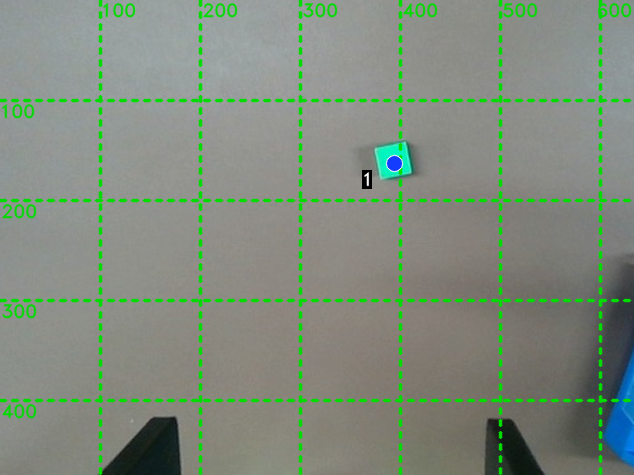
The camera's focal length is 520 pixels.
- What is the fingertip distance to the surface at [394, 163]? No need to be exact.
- Around 44 centimeters to the surface at [394, 163].
